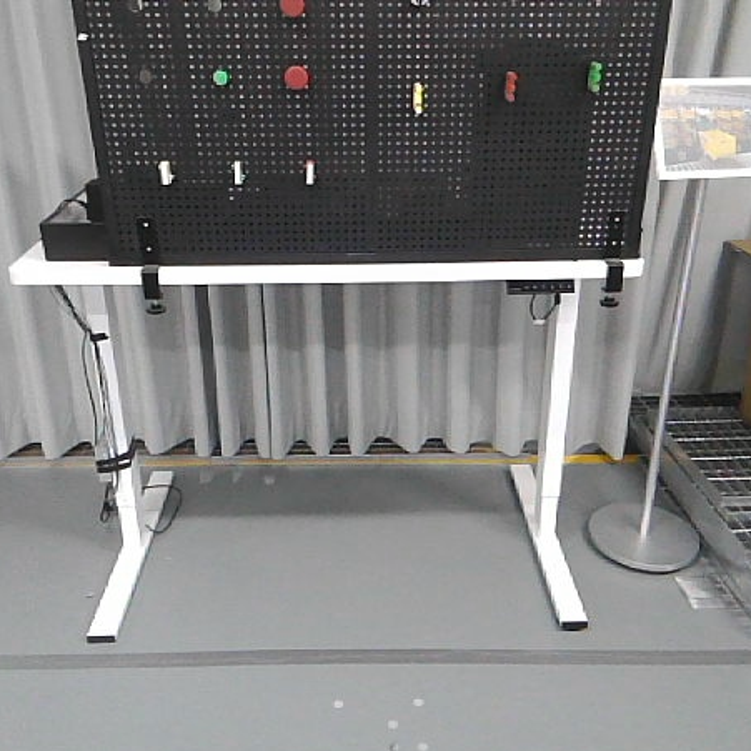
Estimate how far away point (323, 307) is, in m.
2.333
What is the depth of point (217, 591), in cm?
199.3
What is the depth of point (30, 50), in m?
2.052
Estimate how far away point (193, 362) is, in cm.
238.2
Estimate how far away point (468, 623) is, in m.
1.884
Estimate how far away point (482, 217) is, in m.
1.497
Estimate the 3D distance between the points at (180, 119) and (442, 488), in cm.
136.1
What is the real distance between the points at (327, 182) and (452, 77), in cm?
28.3
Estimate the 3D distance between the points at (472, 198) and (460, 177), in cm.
4.9
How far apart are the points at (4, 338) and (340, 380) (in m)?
1.006
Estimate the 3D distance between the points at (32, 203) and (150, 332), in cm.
47.0
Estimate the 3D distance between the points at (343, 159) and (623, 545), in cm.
121.9
